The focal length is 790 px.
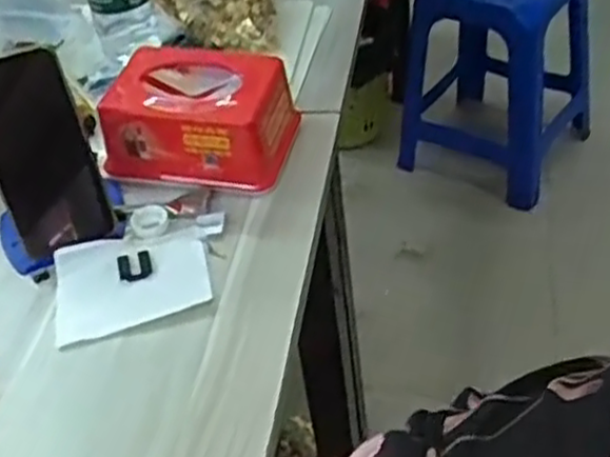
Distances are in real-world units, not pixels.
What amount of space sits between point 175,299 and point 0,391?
0.14 meters

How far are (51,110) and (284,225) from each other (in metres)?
0.21

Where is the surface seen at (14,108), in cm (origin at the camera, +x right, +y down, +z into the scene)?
(-22.3, -9.2, 60.9)

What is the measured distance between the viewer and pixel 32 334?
59.5 centimetres

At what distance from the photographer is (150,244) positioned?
0.65 metres

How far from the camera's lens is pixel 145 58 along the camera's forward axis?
0.72 meters

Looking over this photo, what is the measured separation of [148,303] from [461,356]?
1.02 metres

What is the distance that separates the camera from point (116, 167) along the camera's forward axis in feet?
2.35

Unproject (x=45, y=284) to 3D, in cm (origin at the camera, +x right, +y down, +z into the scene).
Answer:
(-20.5, 4.5, 62.8)

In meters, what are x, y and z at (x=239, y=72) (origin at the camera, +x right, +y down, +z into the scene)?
(-0.057, -0.136, 0.685)

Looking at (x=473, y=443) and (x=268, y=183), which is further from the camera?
(x=268, y=183)

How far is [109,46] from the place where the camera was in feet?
2.82

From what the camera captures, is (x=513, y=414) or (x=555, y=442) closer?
(x=555, y=442)

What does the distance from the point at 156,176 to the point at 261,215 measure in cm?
11.6

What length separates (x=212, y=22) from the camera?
891mm

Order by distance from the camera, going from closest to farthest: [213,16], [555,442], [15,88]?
1. [555,442]
2. [15,88]
3. [213,16]

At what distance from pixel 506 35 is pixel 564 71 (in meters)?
0.15

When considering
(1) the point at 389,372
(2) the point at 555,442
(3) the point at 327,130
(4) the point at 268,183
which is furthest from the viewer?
(1) the point at 389,372

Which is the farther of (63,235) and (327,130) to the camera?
(327,130)

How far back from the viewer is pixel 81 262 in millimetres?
624

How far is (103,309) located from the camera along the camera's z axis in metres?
0.60

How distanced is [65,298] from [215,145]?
170 mm

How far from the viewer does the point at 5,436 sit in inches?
20.33
